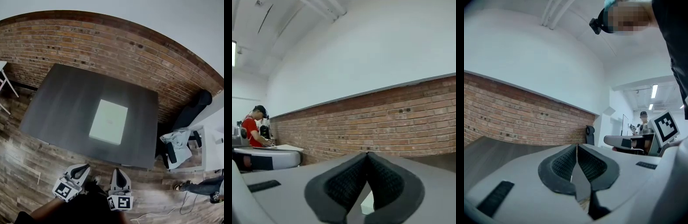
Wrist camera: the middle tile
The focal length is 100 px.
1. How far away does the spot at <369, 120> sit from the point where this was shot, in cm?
102.2 cm
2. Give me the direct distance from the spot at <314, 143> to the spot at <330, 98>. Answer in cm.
85.2 cm
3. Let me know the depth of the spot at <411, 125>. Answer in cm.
75.1 cm
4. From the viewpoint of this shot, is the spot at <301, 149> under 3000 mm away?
Yes
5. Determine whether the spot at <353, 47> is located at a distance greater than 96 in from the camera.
No
